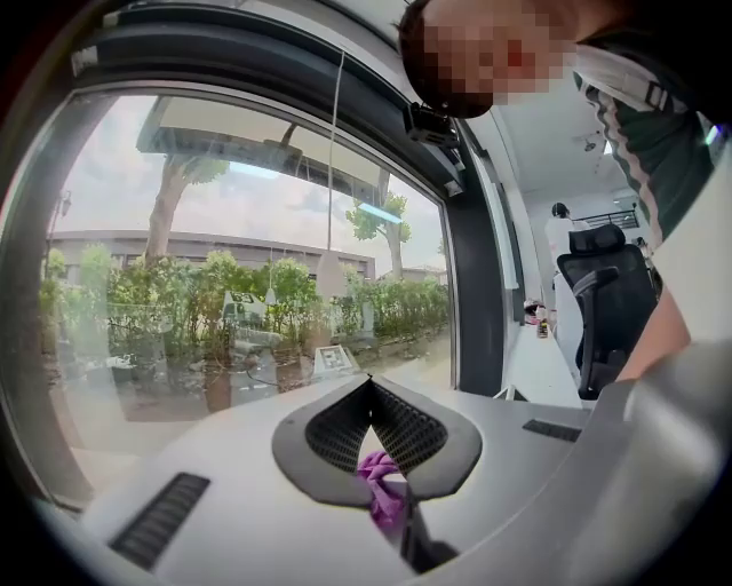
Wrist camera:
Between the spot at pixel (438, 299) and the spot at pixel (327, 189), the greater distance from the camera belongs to the spot at pixel (438, 299).
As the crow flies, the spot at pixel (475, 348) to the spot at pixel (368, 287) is 34.5 cm.
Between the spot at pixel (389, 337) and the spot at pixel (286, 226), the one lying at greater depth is the spot at pixel (389, 337).
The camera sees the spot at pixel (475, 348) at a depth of 40.3 cm.
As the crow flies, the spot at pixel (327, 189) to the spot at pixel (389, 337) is 26.9 cm.
